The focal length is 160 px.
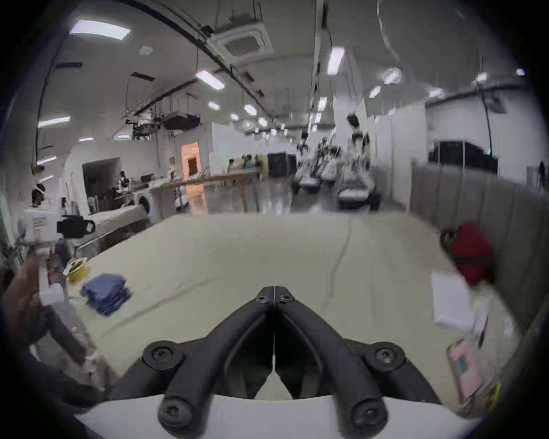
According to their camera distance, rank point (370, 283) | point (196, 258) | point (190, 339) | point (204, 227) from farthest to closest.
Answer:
point (204, 227) > point (196, 258) > point (370, 283) > point (190, 339)

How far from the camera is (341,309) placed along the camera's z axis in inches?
13.60

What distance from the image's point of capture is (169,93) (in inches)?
133.33

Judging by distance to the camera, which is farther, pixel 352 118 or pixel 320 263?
pixel 352 118

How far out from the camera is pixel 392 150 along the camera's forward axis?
97.45 inches

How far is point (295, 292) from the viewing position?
1.399 ft

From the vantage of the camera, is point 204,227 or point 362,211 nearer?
point 204,227

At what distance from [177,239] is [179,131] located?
324.05 inches

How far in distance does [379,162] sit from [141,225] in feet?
15.508

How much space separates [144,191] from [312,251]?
9.740 feet

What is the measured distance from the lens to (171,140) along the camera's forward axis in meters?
6.359

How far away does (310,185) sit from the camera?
3716mm

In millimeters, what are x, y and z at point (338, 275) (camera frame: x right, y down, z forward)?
(205, 176, 472)

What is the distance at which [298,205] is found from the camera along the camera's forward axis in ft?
10.289

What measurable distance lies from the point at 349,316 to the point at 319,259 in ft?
0.866

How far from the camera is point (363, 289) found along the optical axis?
39.4 cm

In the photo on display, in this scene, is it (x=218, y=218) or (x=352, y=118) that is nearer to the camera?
(x=218, y=218)

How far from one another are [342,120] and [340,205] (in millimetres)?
4223

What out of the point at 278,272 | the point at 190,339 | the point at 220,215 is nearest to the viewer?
the point at 190,339

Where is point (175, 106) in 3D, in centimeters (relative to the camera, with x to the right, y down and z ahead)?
(-467.1, -536.1, 546.8)

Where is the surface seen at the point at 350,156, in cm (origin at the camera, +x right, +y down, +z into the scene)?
(109.7, -91.2, 207.2)

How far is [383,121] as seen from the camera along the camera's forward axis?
2.550m

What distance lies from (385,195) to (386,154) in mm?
894
